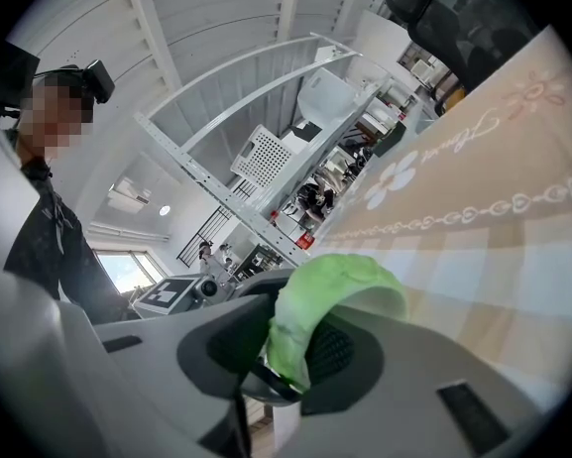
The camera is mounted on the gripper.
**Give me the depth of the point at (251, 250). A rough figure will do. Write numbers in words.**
two thousand seventy-two millimetres

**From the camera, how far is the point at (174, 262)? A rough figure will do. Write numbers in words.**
five thousand four hundred three millimetres

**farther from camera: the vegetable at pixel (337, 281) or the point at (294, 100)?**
the point at (294, 100)

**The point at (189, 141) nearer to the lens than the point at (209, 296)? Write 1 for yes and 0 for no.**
0

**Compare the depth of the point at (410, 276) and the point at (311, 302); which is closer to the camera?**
the point at (311, 302)

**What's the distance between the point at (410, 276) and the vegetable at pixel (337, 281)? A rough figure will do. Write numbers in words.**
ninety-five millimetres

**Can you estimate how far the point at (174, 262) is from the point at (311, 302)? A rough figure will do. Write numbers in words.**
seven thousand two hundred fifty millimetres

